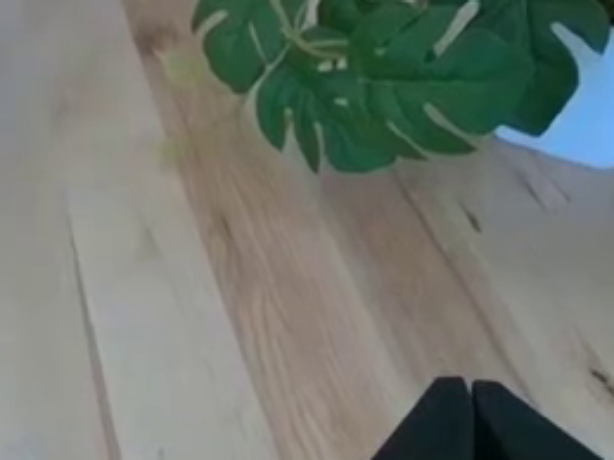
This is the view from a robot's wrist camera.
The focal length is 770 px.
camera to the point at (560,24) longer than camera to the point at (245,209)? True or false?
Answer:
false
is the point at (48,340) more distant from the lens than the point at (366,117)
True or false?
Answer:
true
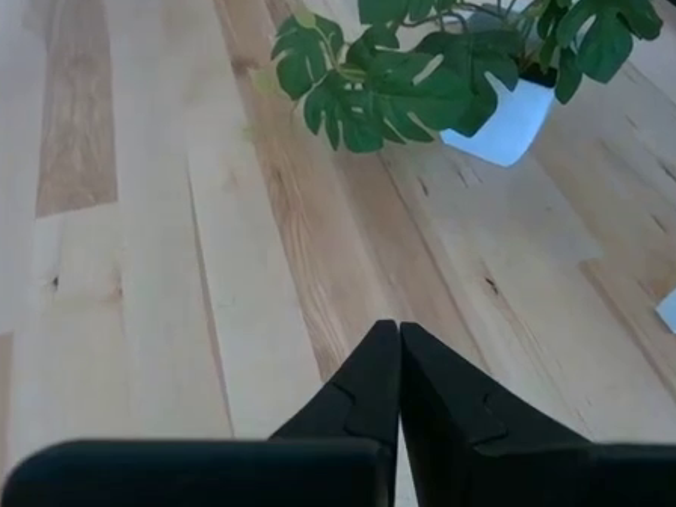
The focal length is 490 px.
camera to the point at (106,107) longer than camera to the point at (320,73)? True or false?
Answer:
true
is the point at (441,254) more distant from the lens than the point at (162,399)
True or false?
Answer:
true
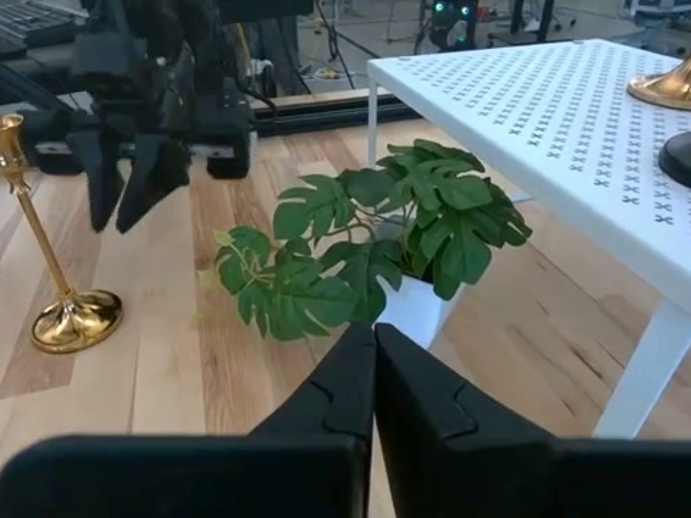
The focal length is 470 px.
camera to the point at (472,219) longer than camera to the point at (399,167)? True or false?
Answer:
false
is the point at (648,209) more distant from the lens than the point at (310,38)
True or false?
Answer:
false
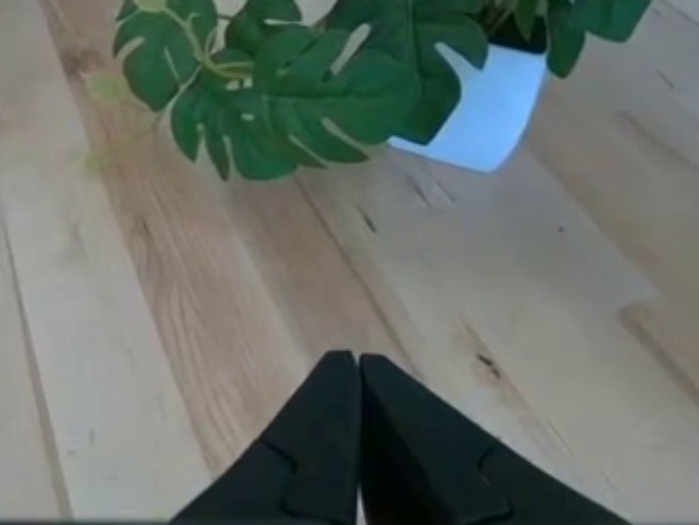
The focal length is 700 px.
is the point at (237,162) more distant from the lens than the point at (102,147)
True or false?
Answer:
false
